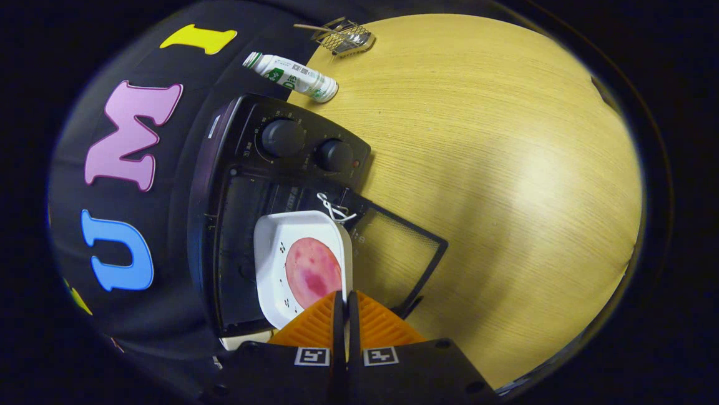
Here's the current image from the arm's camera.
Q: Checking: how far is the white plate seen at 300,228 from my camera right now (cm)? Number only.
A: 18.7
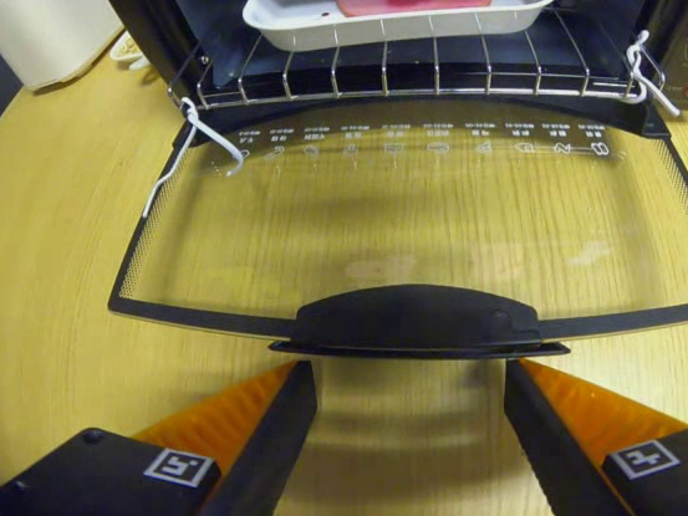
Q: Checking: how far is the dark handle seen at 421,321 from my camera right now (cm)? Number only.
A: 13.1
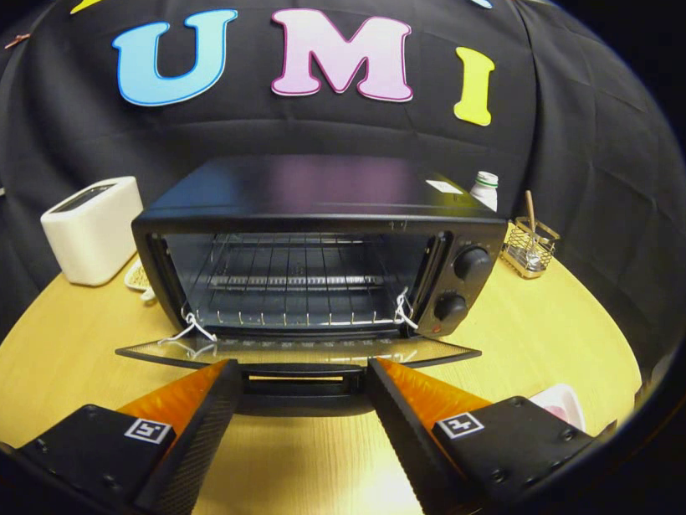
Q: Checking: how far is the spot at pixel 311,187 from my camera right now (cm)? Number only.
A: 23.1
